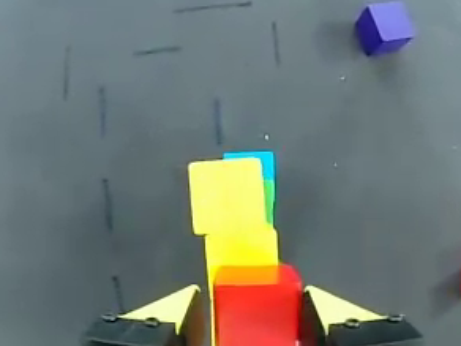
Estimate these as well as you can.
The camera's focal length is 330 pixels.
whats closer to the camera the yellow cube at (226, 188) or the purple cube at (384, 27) Of the yellow cube at (226, 188) and the purple cube at (384, 27), nearest the camera position is the yellow cube.
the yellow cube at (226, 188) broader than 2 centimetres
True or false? true
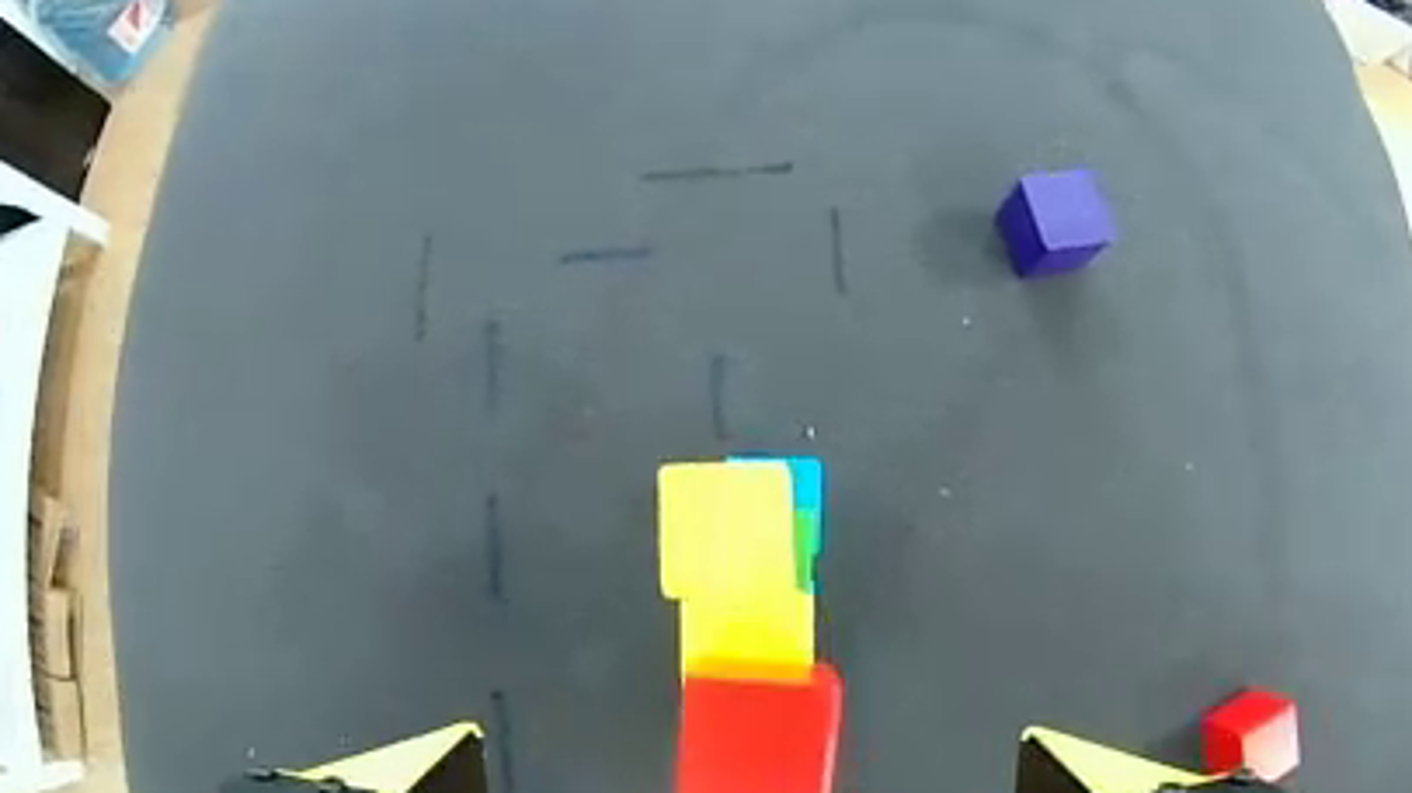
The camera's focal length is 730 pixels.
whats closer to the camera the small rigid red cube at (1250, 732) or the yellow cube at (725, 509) Of the small rigid red cube at (1250, 732) and the yellow cube at (725, 509), nearest the camera position is the yellow cube.
